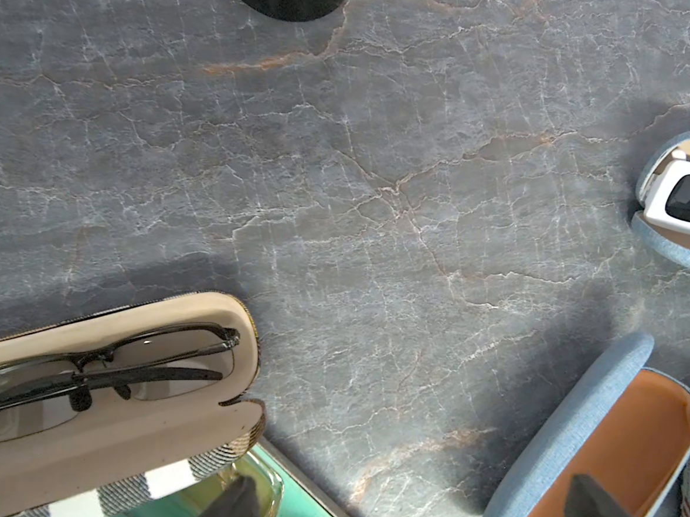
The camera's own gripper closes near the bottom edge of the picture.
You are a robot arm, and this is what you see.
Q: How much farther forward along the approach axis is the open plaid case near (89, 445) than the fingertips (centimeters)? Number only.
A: 7.8
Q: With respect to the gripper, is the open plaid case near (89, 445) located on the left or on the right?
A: left
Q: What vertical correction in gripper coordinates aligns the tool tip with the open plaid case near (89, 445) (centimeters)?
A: 7.1 down
